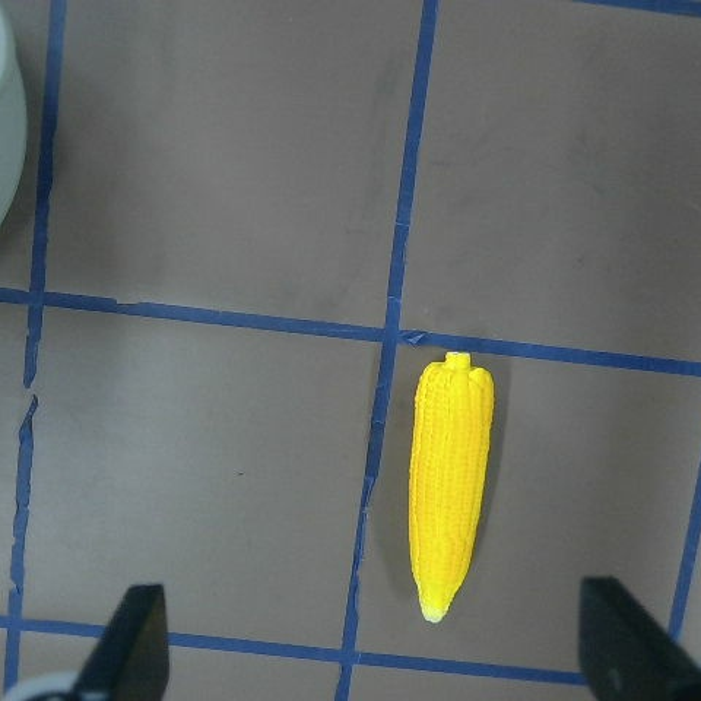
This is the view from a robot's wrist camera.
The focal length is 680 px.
Relative to my fingertips, how far to the side is the corn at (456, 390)? Reply in plain English.

For the fingers to line up with the corn, the hand should shift 7.2 centimeters right.

Tell me the along-axis distance from the gripper's tips to the corn. Reply in plain English.

The remaining forward travel before the fingers are even with the corn is 26.8 centimeters.

